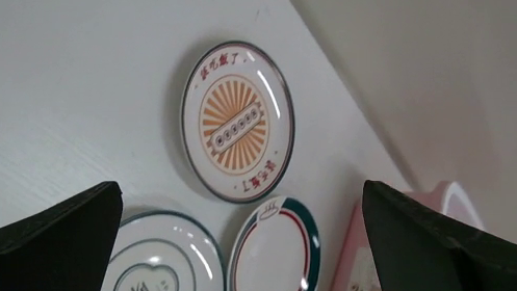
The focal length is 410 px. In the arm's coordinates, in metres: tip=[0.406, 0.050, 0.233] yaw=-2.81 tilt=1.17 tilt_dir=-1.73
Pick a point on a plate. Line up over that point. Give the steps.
Plate: pixel (238, 123)
Spot straight below the gripper: (24, 180)
Offset right in the picture: about 0.219 m
Offset up in the picture: about 0.059 m
Picture right, in the arm's axes = (cos(yaw), sin(yaw)) = (cos(-2.81), sin(-2.81)) = (-0.946, -0.326)
Picture up, in the arm's axes = (-sin(yaw), cos(yaw)) = (0.326, -0.946)
Move = offset right * picture right + offset up * picture up = 0.219 * (-0.946, -0.326) + 0.059 * (0.326, -0.946) = (-0.188, -0.127) m
Target = tip + move = (0.406, 0.050) + (-0.188, -0.127) = (0.218, -0.077) m
Length of the move = sqrt((-0.188)^2 + (-0.127)^2) = 0.227 m
Lined up before the move (within 0.02 m)? 0.227 >= 0.02, so no
